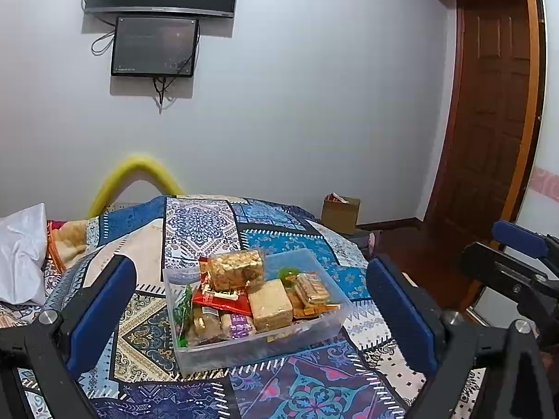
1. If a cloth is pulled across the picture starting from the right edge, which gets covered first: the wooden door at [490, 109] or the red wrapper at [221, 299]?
the wooden door
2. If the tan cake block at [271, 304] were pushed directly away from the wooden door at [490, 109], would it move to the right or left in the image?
left
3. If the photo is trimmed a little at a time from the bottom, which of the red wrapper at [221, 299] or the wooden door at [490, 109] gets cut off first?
the red wrapper
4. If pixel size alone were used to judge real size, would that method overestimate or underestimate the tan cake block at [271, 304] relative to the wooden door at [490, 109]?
overestimate
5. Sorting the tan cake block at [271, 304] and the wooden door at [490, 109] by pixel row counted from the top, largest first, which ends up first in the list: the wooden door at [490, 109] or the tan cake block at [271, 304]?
the tan cake block
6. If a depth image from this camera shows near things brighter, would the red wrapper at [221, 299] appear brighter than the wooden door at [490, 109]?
yes
